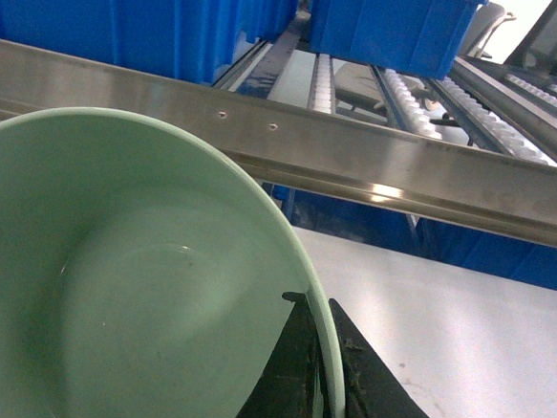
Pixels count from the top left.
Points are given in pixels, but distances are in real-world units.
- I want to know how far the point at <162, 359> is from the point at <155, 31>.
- ~37.3cm
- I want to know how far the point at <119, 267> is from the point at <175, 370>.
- ~3.7cm
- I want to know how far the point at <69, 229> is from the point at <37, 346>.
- ~3.9cm
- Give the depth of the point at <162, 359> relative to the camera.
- ~11.8cm
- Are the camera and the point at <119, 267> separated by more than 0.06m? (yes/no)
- yes
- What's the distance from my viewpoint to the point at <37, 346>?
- ~11.9cm
